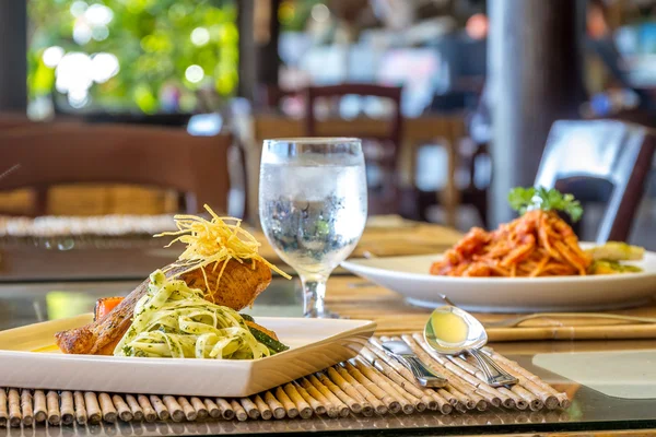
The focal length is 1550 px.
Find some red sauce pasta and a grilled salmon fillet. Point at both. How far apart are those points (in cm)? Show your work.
Red sauce pasta: pixel (517, 250), depth ≈ 150.7 cm
Grilled salmon fillet: pixel (120, 317), depth ≈ 108.9 cm
Offset in the image plane ≈ 33.3 cm
Depth offset = 150.7 − 108.9 = 41.8 cm
Straight-line distance = √(offset in the image plane² + depth offset²) = √(33.3² + 41.8²) = 53.4 cm
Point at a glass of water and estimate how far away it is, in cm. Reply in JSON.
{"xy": [312, 208], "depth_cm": 132.0}
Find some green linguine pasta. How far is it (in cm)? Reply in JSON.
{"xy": [186, 326], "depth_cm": 103.3}
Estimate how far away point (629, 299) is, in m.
1.45
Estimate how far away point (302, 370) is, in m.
1.06
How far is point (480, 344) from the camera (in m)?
1.16
